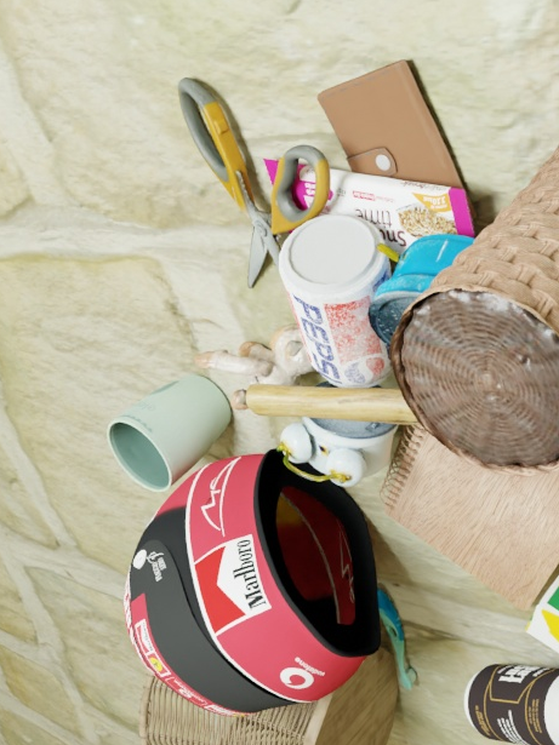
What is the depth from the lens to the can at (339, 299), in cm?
84.2
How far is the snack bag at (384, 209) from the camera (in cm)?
82.1
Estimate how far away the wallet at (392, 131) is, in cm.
79.1
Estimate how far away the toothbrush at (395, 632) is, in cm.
115.7
